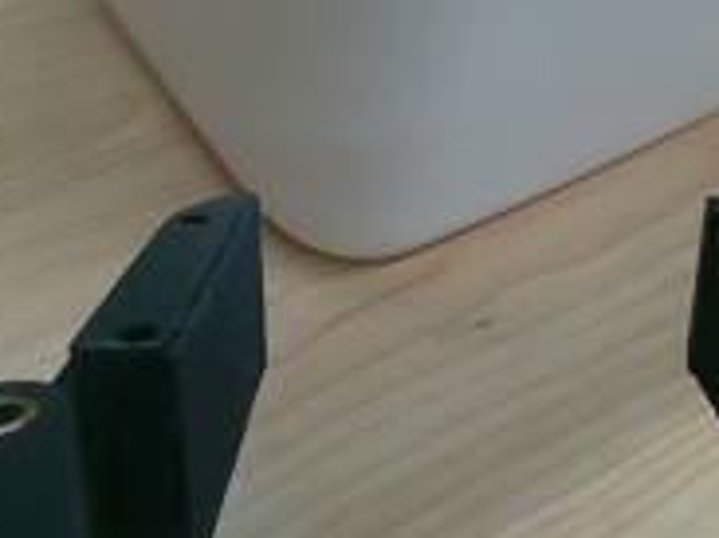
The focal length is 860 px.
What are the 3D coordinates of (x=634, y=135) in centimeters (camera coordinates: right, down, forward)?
(8.7, -4.2, 26.2)

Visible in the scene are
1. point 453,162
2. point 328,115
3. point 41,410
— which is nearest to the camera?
point 41,410

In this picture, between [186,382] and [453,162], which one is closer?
[186,382]

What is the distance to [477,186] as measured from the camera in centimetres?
22.4

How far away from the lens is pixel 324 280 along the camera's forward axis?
0.231 metres

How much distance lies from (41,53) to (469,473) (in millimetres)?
176

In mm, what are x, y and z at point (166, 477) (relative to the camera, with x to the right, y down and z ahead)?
(-16, 18, 76)

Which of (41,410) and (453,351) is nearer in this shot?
(41,410)

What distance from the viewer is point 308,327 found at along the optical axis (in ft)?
0.726

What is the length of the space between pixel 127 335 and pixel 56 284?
150 mm

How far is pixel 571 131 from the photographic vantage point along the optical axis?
9.10 inches

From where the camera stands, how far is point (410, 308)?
0.231m

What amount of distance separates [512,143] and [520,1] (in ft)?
0.170

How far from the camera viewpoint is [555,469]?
21.1 cm

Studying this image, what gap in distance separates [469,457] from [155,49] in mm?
143

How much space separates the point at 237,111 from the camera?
0.212 metres

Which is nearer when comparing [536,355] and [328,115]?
[328,115]

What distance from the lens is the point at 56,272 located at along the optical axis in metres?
0.216

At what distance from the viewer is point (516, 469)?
0.209 metres

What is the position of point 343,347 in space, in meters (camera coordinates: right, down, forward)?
(-0.004, 0.020, 0.220)

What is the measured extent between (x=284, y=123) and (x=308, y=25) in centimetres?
3.1

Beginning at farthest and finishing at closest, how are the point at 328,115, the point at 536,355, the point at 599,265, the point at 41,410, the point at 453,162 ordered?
the point at 599,265 > the point at 536,355 > the point at 453,162 > the point at 328,115 > the point at 41,410

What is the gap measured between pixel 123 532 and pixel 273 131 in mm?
136
